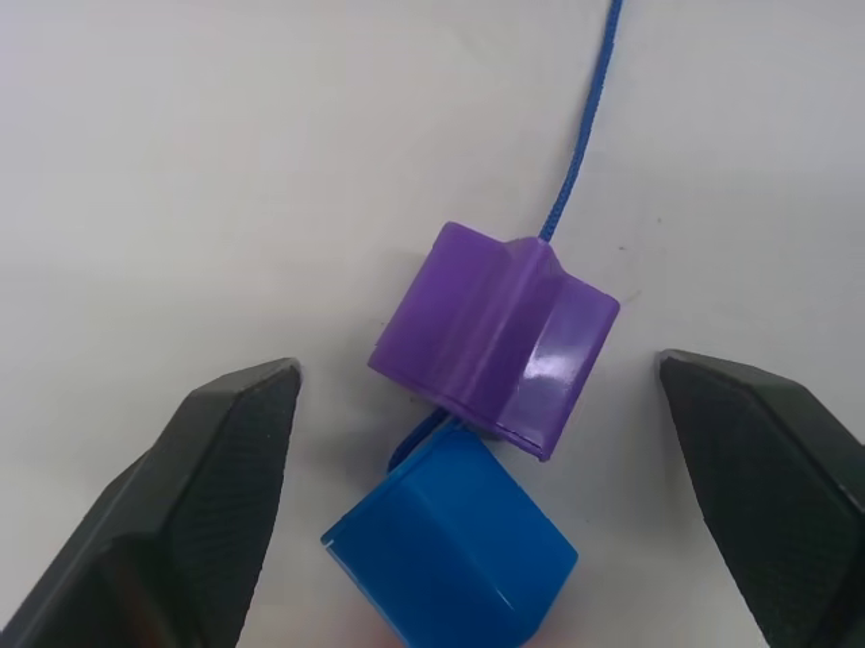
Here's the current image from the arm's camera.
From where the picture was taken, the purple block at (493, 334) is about 8 centimeters away.
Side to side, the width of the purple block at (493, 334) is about 3 centimeters.
